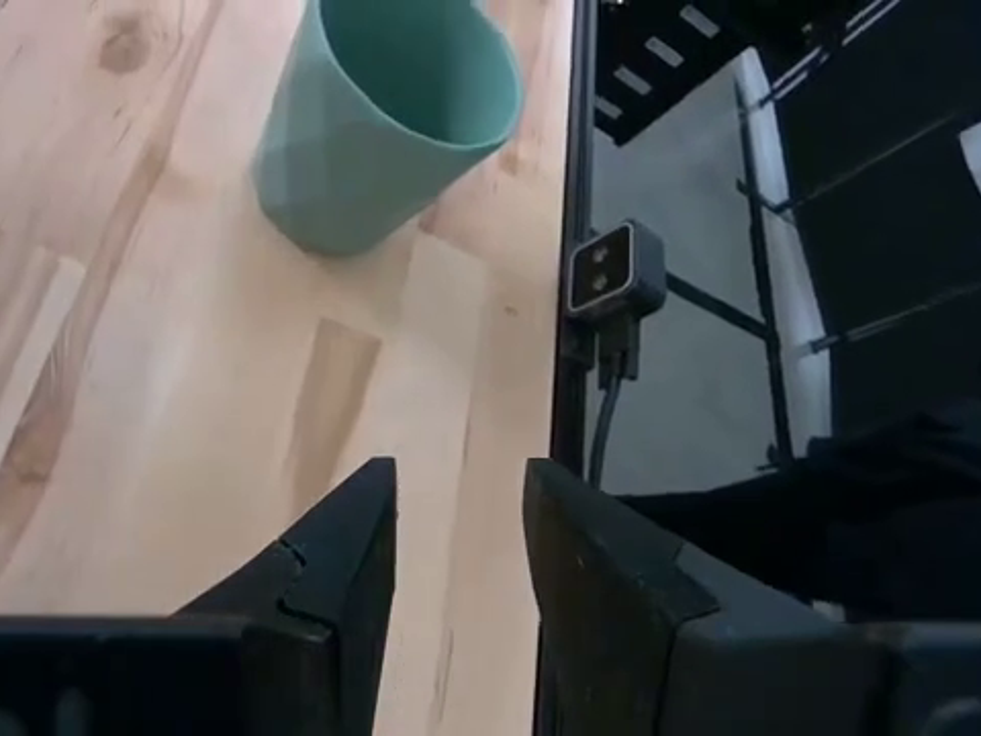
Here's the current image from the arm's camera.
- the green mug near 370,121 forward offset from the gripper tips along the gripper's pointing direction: 14.6 centimetres
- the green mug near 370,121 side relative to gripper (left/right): left
